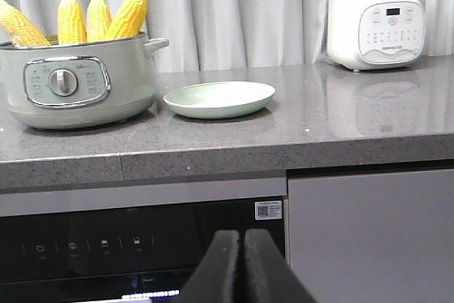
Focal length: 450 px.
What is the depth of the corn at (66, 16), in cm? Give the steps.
True size ≈ 4.4 cm
Edges: (57, 18), (82, 15)
Size in pixels = √((82 - 57)² + (18 - 15)²) = 25 px
Distance from the camera = focal length · true size / size in pixels = 450 · 4.4 / 25 = 79.2 cm
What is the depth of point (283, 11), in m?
1.160
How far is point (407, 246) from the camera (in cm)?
68.9
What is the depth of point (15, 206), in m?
0.643
